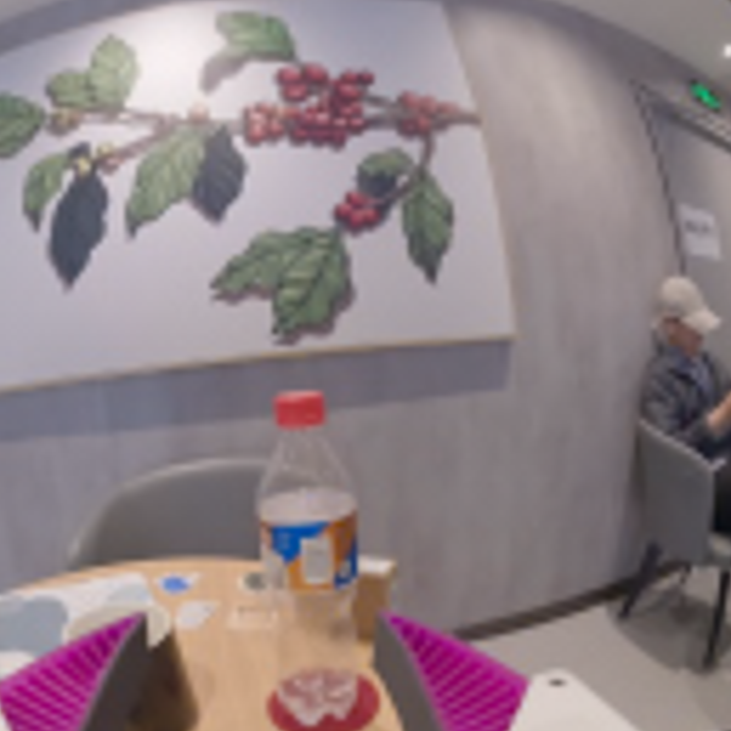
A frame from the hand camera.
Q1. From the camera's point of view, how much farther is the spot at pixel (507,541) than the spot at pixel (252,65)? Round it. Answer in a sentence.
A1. The distance from the camera to the spot at pixel (507,541) minus the distance to the spot at pixel (252,65) comes out to 29 cm.

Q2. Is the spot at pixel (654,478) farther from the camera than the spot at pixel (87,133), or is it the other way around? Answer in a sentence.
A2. Between the spot at pixel (87,133) and the spot at pixel (654,478), the one that lies farther from the camera is the spot at pixel (654,478).

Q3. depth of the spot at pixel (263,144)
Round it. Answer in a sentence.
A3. The depth of the spot at pixel (263,144) is 130 cm.

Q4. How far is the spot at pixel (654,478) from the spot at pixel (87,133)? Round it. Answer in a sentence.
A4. The estimated distance from the spot at pixel (87,133) to the spot at pixel (654,478) is 206 cm.

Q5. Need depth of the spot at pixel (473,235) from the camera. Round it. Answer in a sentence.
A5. The spot at pixel (473,235) has a depth from the camera of 144 cm.

